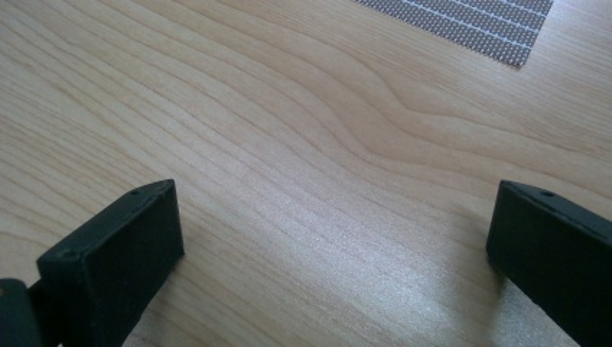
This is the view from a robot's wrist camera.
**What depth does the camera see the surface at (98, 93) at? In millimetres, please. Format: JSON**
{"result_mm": 123}

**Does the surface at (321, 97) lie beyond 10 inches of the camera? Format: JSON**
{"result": false}

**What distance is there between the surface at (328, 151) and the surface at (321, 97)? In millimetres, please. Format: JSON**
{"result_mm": 24}

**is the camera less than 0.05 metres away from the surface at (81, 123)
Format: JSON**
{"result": false}

